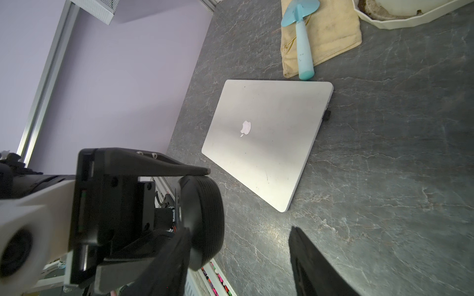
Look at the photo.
Ignoring the half of the frame that the small black stub at <327, 115> is in, which half remains to look at, left or right?

left

Which gripper side, left or right, should face away from the small black stub at <327, 115> for a sideways push, as the camera sees it?

left

